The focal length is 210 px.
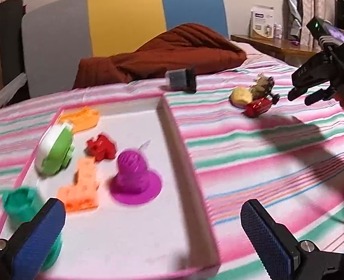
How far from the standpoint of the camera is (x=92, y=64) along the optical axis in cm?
49.6

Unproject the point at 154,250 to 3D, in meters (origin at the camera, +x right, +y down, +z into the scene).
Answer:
(-0.013, 0.091, 0.157)

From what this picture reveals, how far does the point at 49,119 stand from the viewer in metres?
0.37

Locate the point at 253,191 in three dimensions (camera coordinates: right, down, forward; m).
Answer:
(0.087, 0.054, 0.209)

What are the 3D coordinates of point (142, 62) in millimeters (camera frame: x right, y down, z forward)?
(-77, -209, 536)

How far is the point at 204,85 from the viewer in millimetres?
488

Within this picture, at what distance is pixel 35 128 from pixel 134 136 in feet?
0.69

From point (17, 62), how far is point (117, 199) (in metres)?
1.14

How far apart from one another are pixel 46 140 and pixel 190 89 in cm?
32.1

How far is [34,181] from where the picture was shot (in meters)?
0.21

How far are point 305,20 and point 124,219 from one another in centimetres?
184.1

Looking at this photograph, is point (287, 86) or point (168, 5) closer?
point (287, 86)

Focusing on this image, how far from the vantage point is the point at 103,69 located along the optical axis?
1.678ft

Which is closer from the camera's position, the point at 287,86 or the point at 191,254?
the point at 191,254

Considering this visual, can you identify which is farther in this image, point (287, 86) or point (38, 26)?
point (38, 26)

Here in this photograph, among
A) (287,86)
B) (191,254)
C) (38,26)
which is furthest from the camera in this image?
(38,26)

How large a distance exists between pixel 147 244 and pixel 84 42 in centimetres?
99.7

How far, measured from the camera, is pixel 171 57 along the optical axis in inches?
21.01

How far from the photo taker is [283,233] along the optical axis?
7.7cm

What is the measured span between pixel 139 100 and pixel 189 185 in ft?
0.65

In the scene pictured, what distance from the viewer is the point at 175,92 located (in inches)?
17.62

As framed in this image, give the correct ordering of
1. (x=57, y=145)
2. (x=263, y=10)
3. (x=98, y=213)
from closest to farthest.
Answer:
1. (x=98, y=213)
2. (x=57, y=145)
3. (x=263, y=10)

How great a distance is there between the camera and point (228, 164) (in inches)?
9.70
